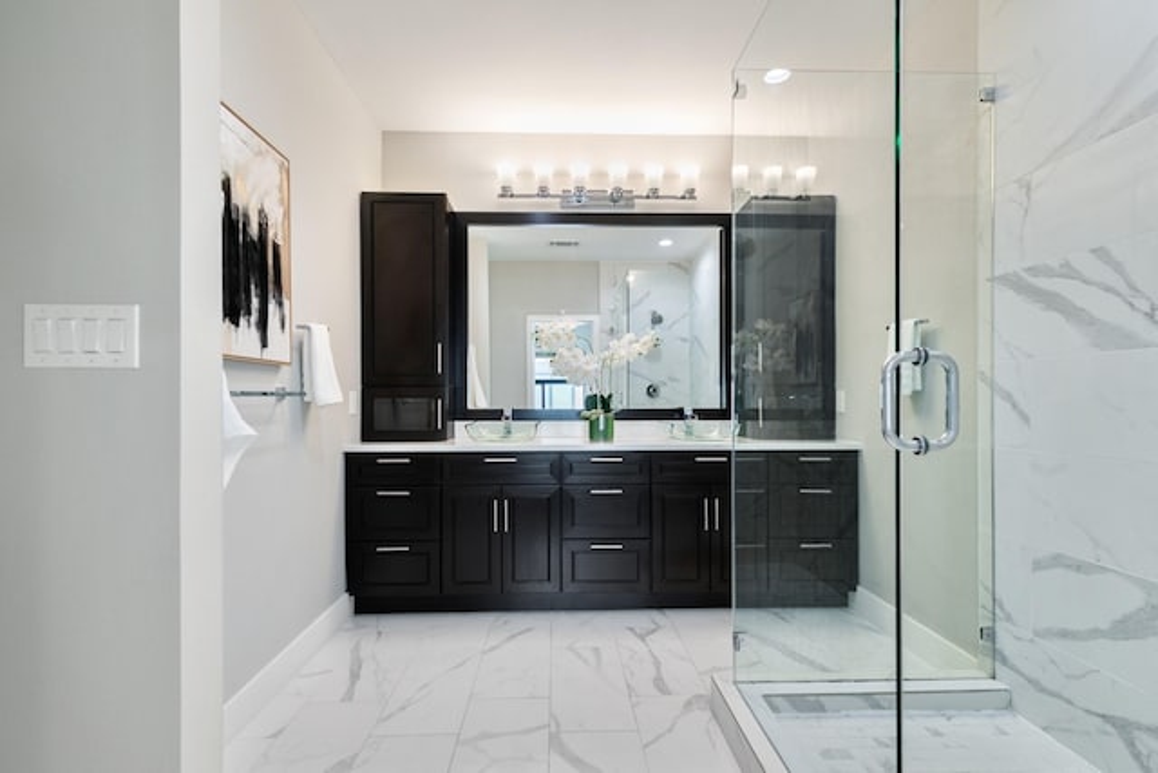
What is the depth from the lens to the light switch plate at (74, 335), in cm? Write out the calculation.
Edge pixels: (23, 335), (139, 335)
Actual size across the line of sight ≈ 22.3 cm
Size in the image = 139 − 23 = 116 px
Focal length ≈ 650 px
Distance from the camera = focal length × actual size / size in the image = 650 × 22.3 / 116 = 125.0 cm
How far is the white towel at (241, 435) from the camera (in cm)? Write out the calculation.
Edge pixels: (223, 368), (226, 485)
Actual size across the line of sight ≈ 30.1 cm
Size in the image = √((226 − 223)² + (485 − 368)²) = 117 px
Distance from the camera = focal length × actual size / size in the image = 650 × 30.1 / 117 = 167.2 cm
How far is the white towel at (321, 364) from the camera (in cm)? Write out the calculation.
Edge pixels: (316, 323), (324, 406)
Actual size across the line of sight ≈ 34.6 cm
Size in the image = √((324 − 316)² + (406 − 323)²) = 83 px
Distance from the camera = focal length × actual size / size in the image = 650 × 34.6 / 83 = 271.0 cm
